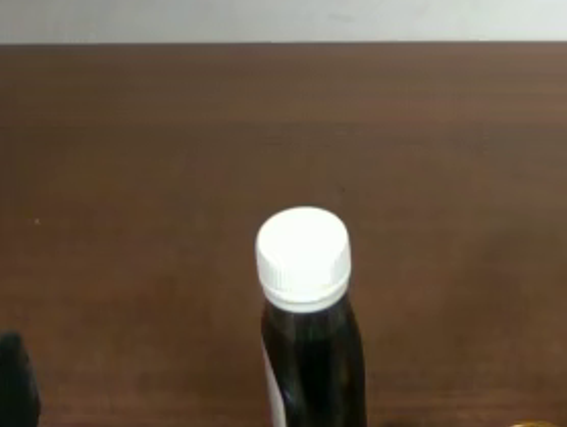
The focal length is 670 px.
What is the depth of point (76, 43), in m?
0.636
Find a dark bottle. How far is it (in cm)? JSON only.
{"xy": [302, 244], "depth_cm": 20.8}
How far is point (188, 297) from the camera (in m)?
0.343
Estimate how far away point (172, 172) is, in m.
0.444
